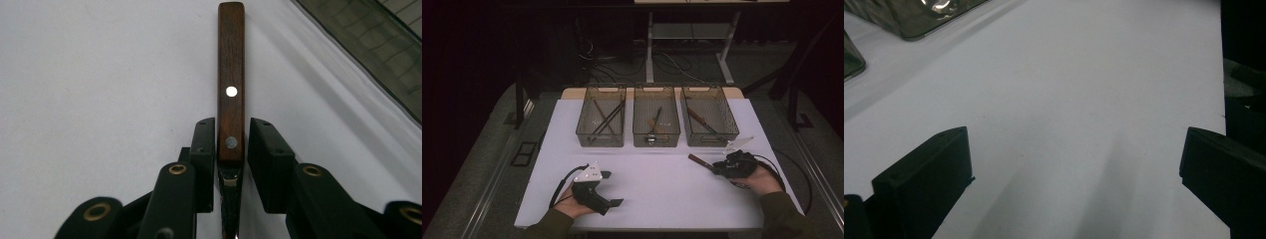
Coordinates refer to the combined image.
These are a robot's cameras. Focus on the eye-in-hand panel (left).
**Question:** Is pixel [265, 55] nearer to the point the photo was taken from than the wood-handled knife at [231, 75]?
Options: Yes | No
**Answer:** No

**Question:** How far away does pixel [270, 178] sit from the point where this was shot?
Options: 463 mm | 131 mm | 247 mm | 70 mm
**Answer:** 70 mm

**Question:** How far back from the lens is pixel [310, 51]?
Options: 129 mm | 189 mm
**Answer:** 129 mm

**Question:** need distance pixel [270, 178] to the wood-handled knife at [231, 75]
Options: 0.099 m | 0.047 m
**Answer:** 0.047 m

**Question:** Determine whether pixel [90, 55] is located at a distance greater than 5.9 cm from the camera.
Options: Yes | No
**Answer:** Yes

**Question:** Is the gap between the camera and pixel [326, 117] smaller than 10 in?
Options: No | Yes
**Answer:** Yes

